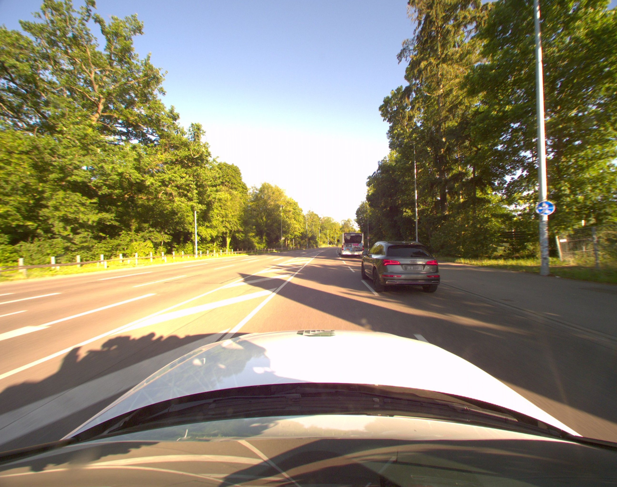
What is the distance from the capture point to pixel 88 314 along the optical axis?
203 inches

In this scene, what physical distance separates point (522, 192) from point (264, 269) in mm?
17916

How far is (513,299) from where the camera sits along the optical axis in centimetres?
627

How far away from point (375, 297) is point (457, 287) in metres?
3.63

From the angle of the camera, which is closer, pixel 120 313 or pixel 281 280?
pixel 120 313

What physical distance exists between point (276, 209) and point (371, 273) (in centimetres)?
5238

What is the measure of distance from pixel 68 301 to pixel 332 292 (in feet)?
24.9

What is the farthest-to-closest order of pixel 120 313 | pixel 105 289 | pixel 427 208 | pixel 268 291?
pixel 427 208
pixel 105 289
pixel 268 291
pixel 120 313

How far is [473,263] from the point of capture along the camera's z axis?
15351 millimetres

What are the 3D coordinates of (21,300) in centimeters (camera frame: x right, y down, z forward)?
(-844, 167, 669)

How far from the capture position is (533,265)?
12.2 meters

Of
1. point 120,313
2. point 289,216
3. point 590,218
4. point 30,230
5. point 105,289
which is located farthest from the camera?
point 289,216

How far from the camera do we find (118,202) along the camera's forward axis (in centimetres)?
2282

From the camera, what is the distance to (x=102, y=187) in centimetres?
2002

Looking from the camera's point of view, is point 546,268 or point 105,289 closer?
point 105,289

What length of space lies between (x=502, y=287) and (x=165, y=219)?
30.7 m

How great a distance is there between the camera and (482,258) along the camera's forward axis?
646 inches

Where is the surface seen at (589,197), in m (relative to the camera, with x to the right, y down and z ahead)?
(14.09, -2.25, 11.76)

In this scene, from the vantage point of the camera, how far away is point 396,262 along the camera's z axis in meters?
6.29

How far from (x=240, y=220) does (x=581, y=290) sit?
41.3 meters

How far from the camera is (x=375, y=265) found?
743cm

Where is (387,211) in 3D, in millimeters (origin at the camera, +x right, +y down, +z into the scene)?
(10495, -4264, 32456)

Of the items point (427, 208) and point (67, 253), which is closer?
point (67, 253)
